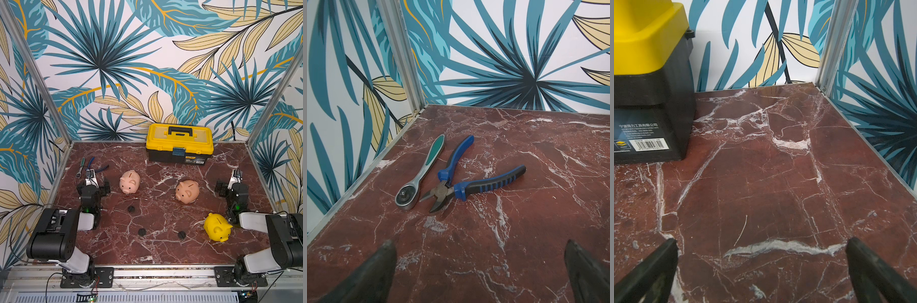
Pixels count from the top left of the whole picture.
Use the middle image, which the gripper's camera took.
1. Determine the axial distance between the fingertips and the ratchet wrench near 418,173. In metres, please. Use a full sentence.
Depth-wise, along the approach, the ratchet wrench near 418,173 lies in front of the fingers by 0.170 metres.
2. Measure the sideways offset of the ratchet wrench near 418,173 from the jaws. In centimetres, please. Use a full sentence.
Centering the tool tip on the ratchet wrench near 418,173 calls for a sideways translation of 9.9 centimetres to the left.
